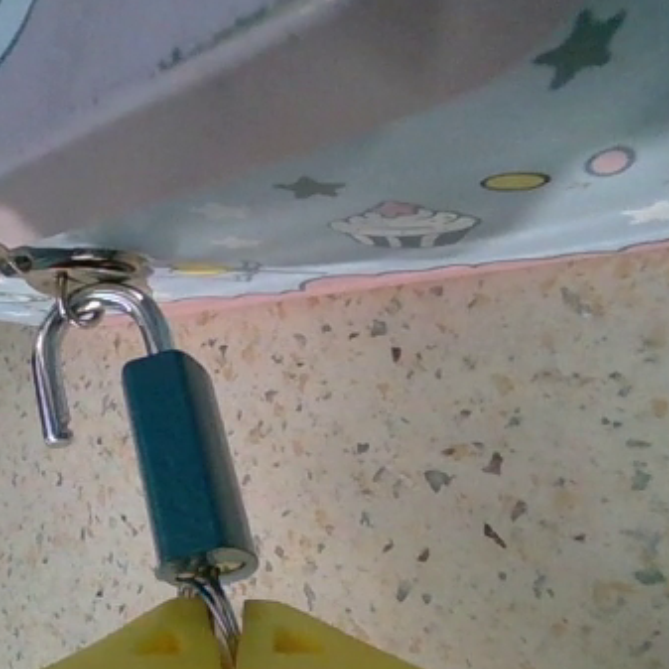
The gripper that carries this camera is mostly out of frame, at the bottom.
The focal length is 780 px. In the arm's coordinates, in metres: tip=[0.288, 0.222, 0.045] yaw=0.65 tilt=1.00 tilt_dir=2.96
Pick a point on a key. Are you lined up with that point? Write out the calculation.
Key: pixel (219, 604)
Going straight down, the gripper lands at: (415, 617)
Offset right in the picture ≈ 0.003 m
Offset up in the picture ≈ 0.006 m
Picture right, in the arm's axes = (cos(yaw), sin(yaw)) = (cos(0.65), sin(0.65)) = (0.796, 0.605)
Picture up, in the arm's axes = (-sin(yaw), cos(yaw)) = (-0.605, 0.796)
Move = offset right · picture right + offset up · picture up = 0.003 · (0.796, 0.605) + 0.006 · (-0.605, 0.796) = (-0.001, 0.007) m
Goal = tip + move = (0.288, 0.222) + (-0.001, 0.007) = (0.287, 0.229) m
Length of the move = √((-0.001)² + 0.007²) = 0.007 m
Lined up (within 0.02 m)? 0.007 < 0.02, so yes
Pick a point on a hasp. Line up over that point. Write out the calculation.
Hasp: pixel (10, 257)
Going straight down, the gripper lands at: (415, 617)
Offset right in the picture ≈ -0.018 m
Offset up in the picture ≈ 0.049 m
Picture right, in the arm's axes = (cos(yaw), sin(yaw)) = (cos(0.65), sin(0.65)) = (0.796, 0.605)
Picture up, in the arm's axes = (-sin(yaw), cos(yaw)) = (-0.605, 0.796)
Move = offset right · picture right + offset up · picture up = -0.018 · (0.796, 0.605) + 0.049 · (-0.605, 0.796) = (-0.044, 0.028) m
Goal = tip + move = (0.288, 0.222) + (-0.044, 0.028) = (0.244, 0.250) m
Length of the move = √((-0.044)² + 0.028²) = 0.052 m
Lined up before moving (within 0.02 m)? 0.052 ≥ 0.02, so no
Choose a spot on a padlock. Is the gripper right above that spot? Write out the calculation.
Padlock: pixel (185, 465)
Going straight down, the gripper lands at: (415, 617)
Offset right in the picture ≈ 0.000 m
Offset up in the picture ≈ 0.021 m
Picture right, in the arm's axes = (cos(yaw), sin(yaw)) = (cos(0.65), sin(0.65)) = (0.796, 0.605)
Picture up, in the arm's axes = (-sin(yaw), cos(yaw)) = (-0.605, 0.796)
Move = offset right · picture right + offset up · picture up = 0.000 · (0.796, 0.605) + 0.021 · (-0.605, 0.796) = (-0.013, 0.017) m
Goal = tip + move = (0.288, 0.222) + (-0.013, 0.017) = (0.275, 0.239) m
Length of the move = √((-0.013)² + 0.017²) = 0.021 m
Lined up (within 0.02 m)? 0.021 ≥ 0.02, so no
